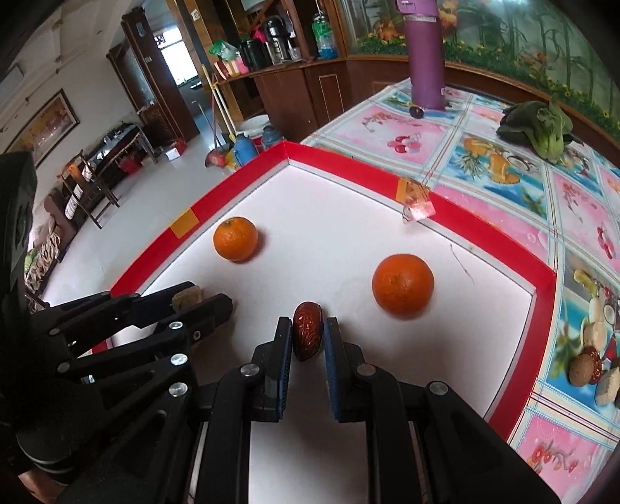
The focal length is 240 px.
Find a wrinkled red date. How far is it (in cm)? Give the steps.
Pixel: (309, 314)
Opposite edges: (307, 301), (307, 359)
Size in the image = 359 - 301 = 58 px
Real size ≈ 3.1 cm
Distance from the camera = focal length · real size / size in the image = 240 · 3.1 / 58 = 12.8 cm
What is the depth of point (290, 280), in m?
0.154
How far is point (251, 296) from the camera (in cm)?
15.3
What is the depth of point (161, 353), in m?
0.082
